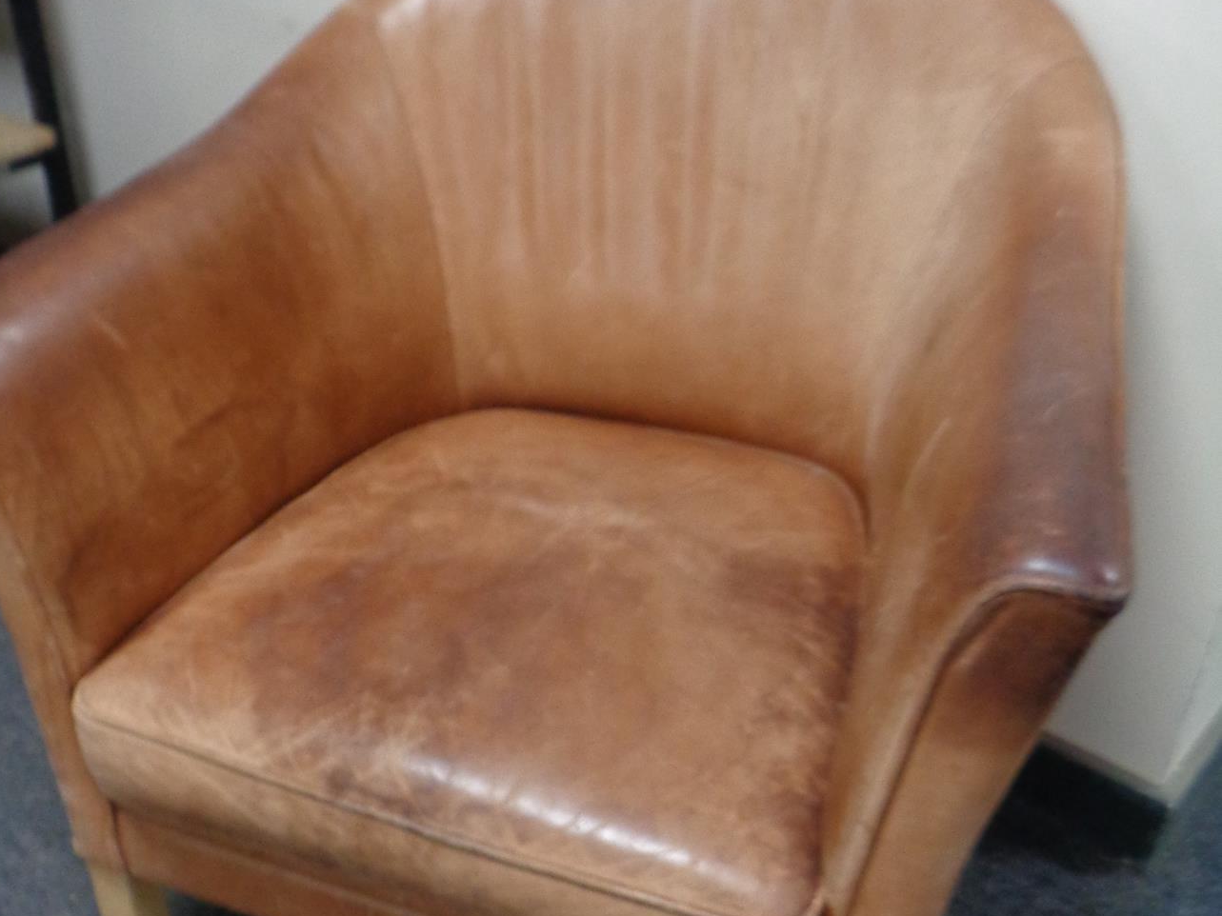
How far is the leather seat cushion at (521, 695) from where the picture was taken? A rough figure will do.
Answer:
116 centimeters.
